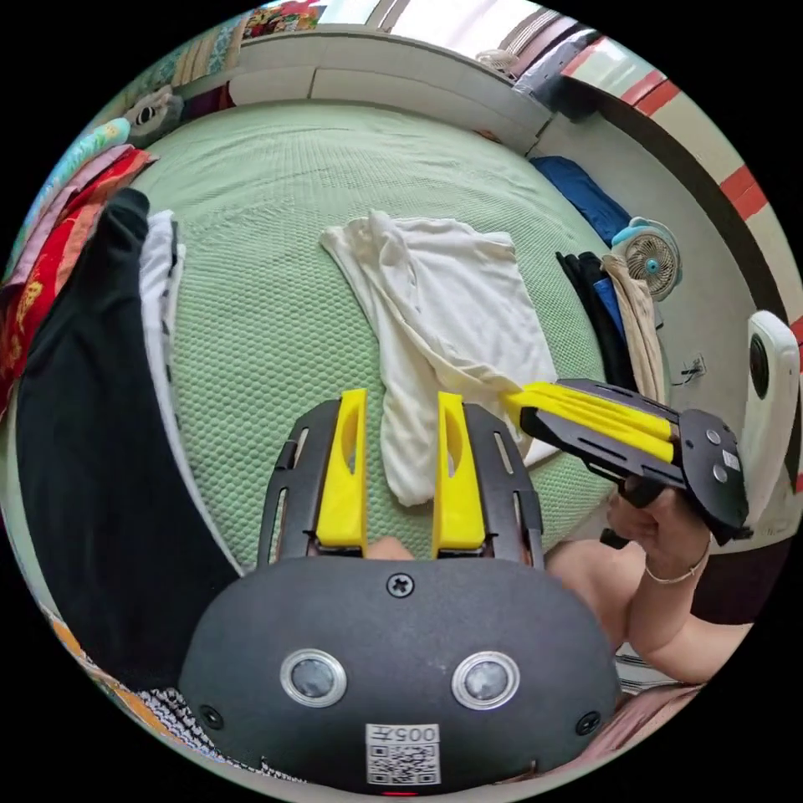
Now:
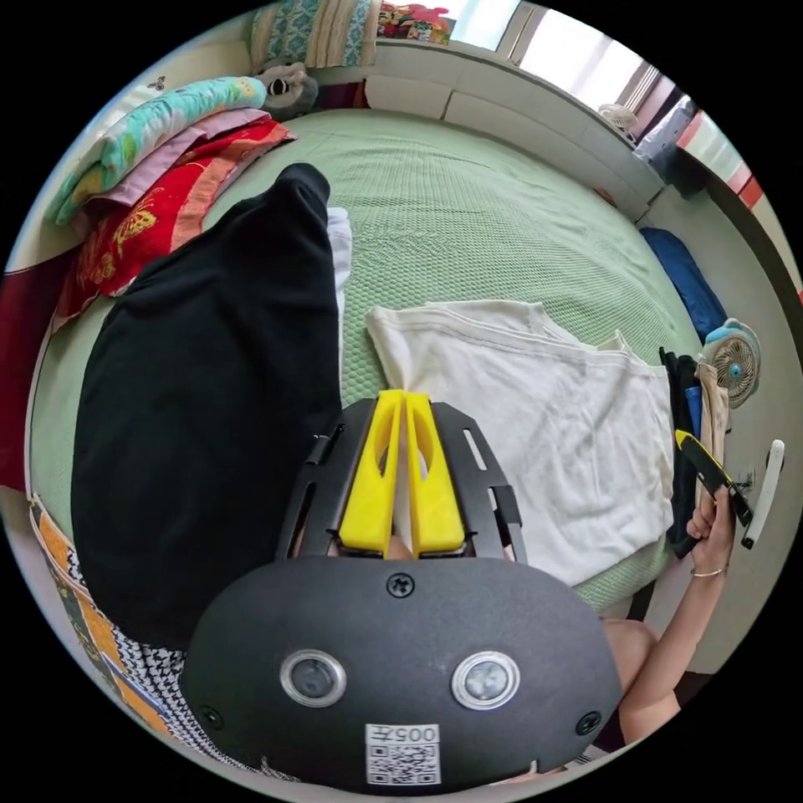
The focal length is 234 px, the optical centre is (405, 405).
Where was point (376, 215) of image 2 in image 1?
[217, 203]
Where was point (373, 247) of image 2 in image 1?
[210, 233]
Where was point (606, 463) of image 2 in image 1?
[513, 373]
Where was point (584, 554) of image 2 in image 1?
hidden
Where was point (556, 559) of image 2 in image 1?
hidden
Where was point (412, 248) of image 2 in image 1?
[247, 221]
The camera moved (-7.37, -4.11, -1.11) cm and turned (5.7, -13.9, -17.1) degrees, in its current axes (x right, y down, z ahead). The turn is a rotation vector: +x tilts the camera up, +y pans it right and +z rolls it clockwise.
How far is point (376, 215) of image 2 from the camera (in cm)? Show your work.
Same point in image 1: (217, 203)
Lens distortion: too large to triangulate
Estimated depth ≈ 26.1 cm
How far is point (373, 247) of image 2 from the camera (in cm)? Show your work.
Same point in image 1: (210, 233)
Lens distortion: too large to triangulate
Estimated depth ≈ 24.1 cm
